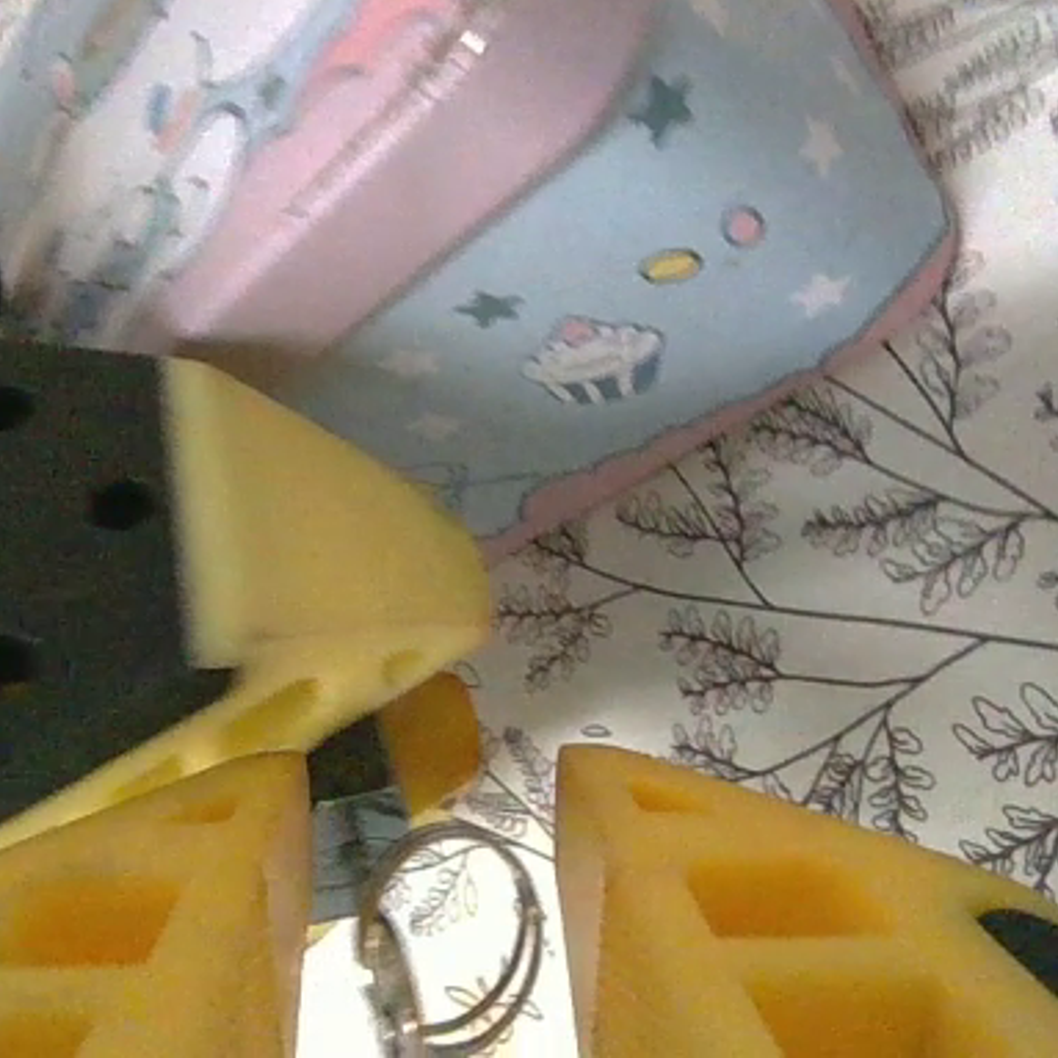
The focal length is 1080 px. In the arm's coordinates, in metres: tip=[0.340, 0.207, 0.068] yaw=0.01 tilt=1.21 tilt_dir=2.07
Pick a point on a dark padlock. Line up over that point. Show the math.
Dark padlock: pixel (346, 769)
Where the gripper would land: (433, 805)
Gap right in the image ~ -0.012 m
Gap up in the image ~ 0.004 m
Image right, in the arm's axes = (cos(yaw), sin(yaw)) = (cos(0.01), sin(0.01)) = (1.000, 0.010)
Image up, in the arm's axes = (-sin(yaw), cos(yaw)) = (-0.010, 1.000)
Move = gap right * image right + gap up * image up = -0.012 * (1.000, 0.010) + 0.004 * (-0.010, 1.000) = (-0.012, 0.004) m
New position = tip + move = (0.340, 0.207) + (-0.012, 0.004) = (0.328, 0.211) m
Distance to move = sqrt((-0.012)**2 + 0.004**2) = 0.013 m
Lined up already (within 0.02 m)? 0.013 < 0.02, so yes
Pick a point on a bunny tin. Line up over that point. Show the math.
Bunny tin: pixel (636, 147)
Where the gripper would land: (433, 805)
Gap right in the image ~ 0.032 m
Gap up in the image ~ 0.053 m
Image right, in the arm's axes = (cos(yaw), sin(yaw)) = (cos(0.01), sin(0.01)) = (1.000, 0.010)
Image up, in the arm's axes = (-sin(yaw), cos(yaw)) = (-0.010, 1.000)
Move = gap right * image right + gap up * image up = 0.032 * (1.000, 0.010) + 0.053 * (-0.010, 1.000) = (0.031, 0.053) m
New position = tip + move = (0.340, 0.207) + (0.031, 0.053) = (0.371, 0.260) m
Distance to move = sqrt(0.031**2 + 0.053**2) = 0.061 m
Lined up already (within 0.02 m)? 0.061 >= 0.02, so no
